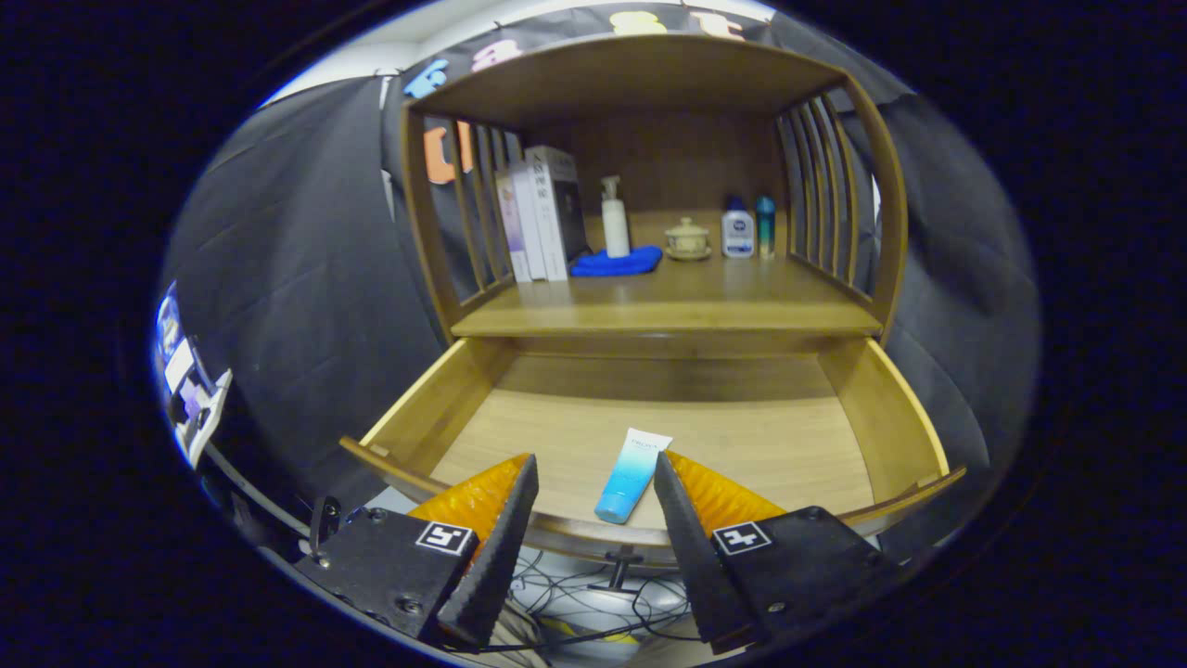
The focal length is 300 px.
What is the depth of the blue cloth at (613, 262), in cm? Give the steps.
Actual span: about 15.5 cm
Edges: (573, 267), (659, 258)
Span in the image = sqrt((659 - 573)^2 + (267 - 258)^2) = 86 px
Distance = focal length * actual span / span in the image = 300 * 15.5 / 86 = 54.1 cm
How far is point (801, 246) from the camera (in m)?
0.45
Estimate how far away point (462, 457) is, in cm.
31.6
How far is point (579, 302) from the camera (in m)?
0.40
